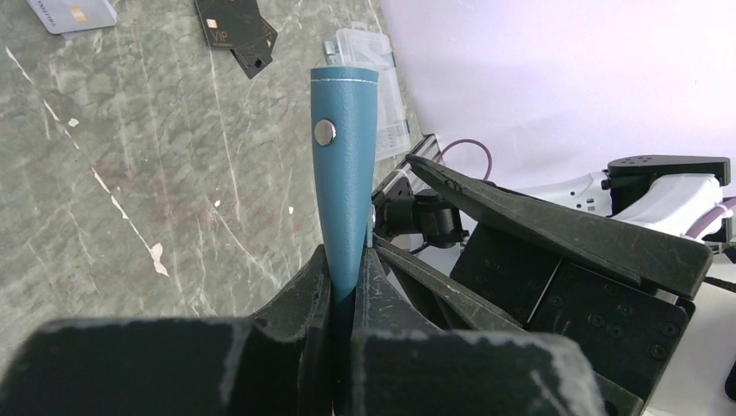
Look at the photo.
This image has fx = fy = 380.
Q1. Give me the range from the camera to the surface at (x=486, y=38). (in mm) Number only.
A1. 705

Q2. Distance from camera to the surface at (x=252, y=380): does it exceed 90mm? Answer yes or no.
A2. No.

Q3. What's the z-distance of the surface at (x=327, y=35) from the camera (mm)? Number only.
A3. 580

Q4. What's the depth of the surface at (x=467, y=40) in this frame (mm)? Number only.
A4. 724

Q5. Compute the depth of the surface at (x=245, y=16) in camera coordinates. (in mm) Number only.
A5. 441

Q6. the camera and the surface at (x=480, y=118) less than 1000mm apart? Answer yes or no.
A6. Yes.

